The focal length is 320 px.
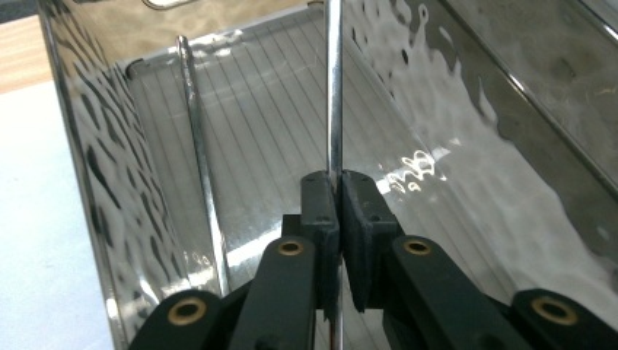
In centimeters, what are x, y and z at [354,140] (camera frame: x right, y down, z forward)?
(2.8, -2.1, 18.9)

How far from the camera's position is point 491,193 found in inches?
5.91

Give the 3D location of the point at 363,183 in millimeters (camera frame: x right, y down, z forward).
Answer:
(17, 2, 96)

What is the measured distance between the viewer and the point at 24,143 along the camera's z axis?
7.36 inches

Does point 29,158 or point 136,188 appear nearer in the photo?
point 136,188

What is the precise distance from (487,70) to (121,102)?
0.598 feet

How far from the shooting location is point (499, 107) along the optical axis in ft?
0.414

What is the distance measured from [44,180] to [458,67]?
0.226 metres

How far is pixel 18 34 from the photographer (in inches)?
9.75

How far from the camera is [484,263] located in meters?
0.164

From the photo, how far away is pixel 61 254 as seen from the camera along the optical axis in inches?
6.42

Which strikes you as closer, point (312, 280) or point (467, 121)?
point (312, 280)

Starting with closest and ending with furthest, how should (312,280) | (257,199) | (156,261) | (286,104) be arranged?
(312,280)
(156,261)
(257,199)
(286,104)

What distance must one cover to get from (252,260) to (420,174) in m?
0.105

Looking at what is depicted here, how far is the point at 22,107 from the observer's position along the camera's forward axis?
7.76 inches

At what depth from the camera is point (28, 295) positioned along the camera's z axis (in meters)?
0.155

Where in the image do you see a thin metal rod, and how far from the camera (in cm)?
[333,86], 9.5 cm

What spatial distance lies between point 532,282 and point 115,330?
0.561 ft
